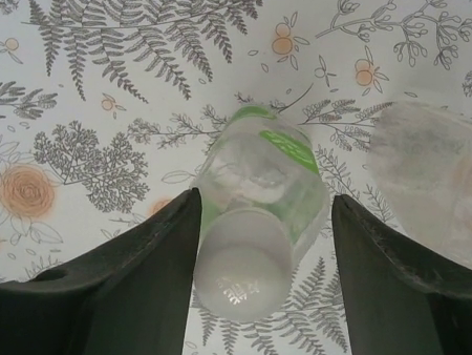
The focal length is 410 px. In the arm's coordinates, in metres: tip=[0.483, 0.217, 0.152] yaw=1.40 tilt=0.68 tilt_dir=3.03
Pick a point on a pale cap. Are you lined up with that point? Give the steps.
Pale cap: pixel (238, 274)
Where the gripper would land if it went straight down: (265, 199)
Offset right in the image ~ -0.005 m
Offset up in the image ~ -0.011 m
Image right, in the arm's axes = (cos(yaw), sin(yaw)) = (cos(1.40), sin(1.40)) = (0.170, 0.985)
Image up, in the arm's axes = (-sin(yaw), cos(yaw)) = (-0.985, 0.170)
Move = offset right * image right + offset up * image up = -0.005 * (0.170, 0.985) + (-0.011) * (-0.985, 0.170) = (0.010, -0.007) m
Target = tip + move = (0.483, 0.217) + (0.010, -0.007) = (0.493, 0.210) m
Length of the move = sqrt(0.010**2 + (-0.007)**2) = 0.012 m
Lined up (within 0.02 m)? 0.012 < 0.02, so yes
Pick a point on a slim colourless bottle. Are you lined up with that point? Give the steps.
Slim colourless bottle: pixel (457, 179)
Where the gripper would land if it went straight down: (265, 199)
Offset right in the image ~ 0.078 m
Offset up in the image ~ 0.003 m
Image right, in the arm's axes = (cos(yaw), sin(yaw)) = (cos(1.40), sin(1.40)) = (0.170, 0.985)
Image up, in the arm's axes = (-sin(yaw), cos(yaw)) = (-0.985, 0.170)
Move = offset right * image right + offset up * image up = 0.078 * (0.170, 0.985) + 0.003 * (-0.985, 0.170) = (0.010, 0.077) m
Target = tip + move = (0.483, 0.217) + (0.010, 0.077) = (0.493, 0.294) m
Length of the move = sqrt(0.010**2 + 0.077**2) = 0.078 m
Lined up (within 0.02 m)? 0.078 >= 0.02, so no
